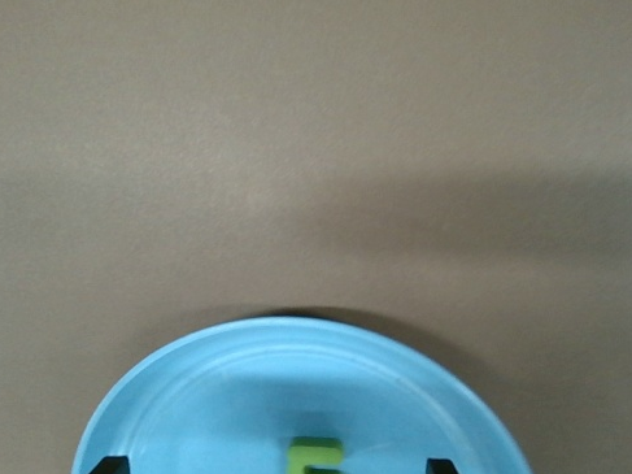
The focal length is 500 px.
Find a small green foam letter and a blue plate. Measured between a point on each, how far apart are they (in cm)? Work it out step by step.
Small green foam letter: pixel (309, 453), depth ≈ 21.0 cm
Blue plate: pixel (205, 417), depth ≈ 22.2 cm
Offset in the image plane ≈ 4.7 cm
Depth offset = 22.2 - 21.0 = 1.2 cm
Distance = sqrt(offset in the image plane^2 + depth offset^2) = sqrt(4.7^2 + 1.2^2) = 4.9 cm
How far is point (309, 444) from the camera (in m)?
0.211
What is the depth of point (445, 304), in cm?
20.4
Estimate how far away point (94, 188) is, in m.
0.215
